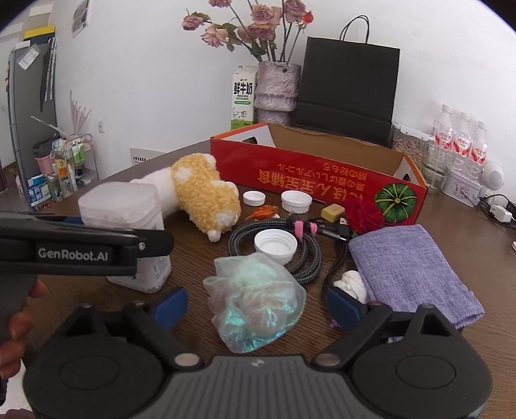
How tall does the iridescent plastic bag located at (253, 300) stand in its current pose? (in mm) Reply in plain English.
It stands 54 mm high.
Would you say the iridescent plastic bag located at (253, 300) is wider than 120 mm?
no
